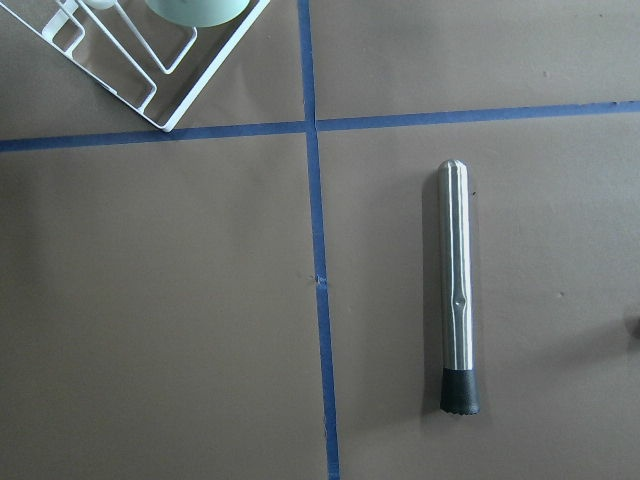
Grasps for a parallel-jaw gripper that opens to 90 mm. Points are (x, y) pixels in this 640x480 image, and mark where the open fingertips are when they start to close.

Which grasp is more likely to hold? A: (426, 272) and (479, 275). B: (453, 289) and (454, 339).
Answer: A

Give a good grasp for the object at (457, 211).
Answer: [[427, 284], [479, 284]]

